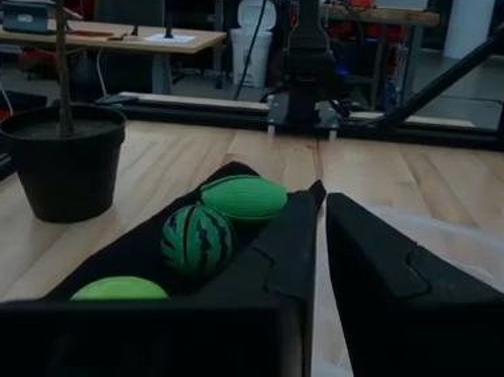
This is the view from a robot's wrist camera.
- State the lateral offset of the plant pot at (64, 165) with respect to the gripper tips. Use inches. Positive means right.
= -9.0
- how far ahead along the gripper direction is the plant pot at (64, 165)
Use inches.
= 11.7
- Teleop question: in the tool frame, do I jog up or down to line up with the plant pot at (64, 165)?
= down
